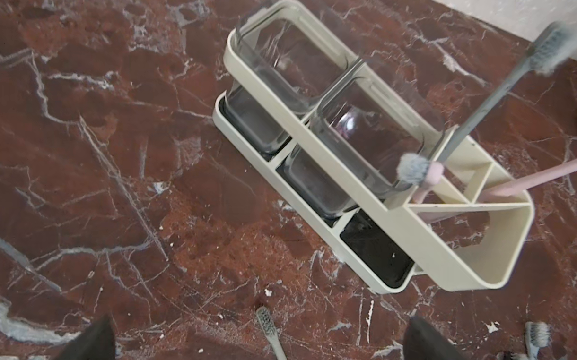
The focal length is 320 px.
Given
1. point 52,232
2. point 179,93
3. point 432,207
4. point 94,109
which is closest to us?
point 432,207

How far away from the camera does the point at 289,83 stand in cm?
23.0

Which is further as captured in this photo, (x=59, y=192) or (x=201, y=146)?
(x=201, y=146)

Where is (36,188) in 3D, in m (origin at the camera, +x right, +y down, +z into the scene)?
(-0.199, 0.006, 0.233)

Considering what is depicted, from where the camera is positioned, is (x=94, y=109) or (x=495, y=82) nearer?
(x=94, y=109)

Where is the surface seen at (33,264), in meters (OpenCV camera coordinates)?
(-0.187, 0.058, 0.219)

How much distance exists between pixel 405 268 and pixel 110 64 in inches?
12.81

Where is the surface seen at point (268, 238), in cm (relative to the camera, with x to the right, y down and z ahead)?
(-1.9, 4.7, 28.4)

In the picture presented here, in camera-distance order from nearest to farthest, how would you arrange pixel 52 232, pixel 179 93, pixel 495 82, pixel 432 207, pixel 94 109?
pixel 432 207 < pixel 52 232 < pixel 94 109 < pixel 179 93 < pixel 495 82

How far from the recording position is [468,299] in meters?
0.331

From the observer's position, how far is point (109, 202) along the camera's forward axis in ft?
0.814

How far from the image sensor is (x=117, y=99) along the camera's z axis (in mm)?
275

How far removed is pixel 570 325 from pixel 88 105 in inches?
20.04

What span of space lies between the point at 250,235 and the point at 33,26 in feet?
0.903

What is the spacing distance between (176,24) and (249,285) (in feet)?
0.843

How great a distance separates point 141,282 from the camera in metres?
0.240

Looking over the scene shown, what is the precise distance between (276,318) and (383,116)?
0.174 meters

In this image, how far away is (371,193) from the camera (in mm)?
213

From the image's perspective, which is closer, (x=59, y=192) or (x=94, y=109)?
(x=59, y=192)

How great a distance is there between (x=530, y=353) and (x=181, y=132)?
0.376 m

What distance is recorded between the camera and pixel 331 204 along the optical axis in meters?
0.291

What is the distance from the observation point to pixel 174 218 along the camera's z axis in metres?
0.262

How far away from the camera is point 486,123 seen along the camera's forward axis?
419 millimetres
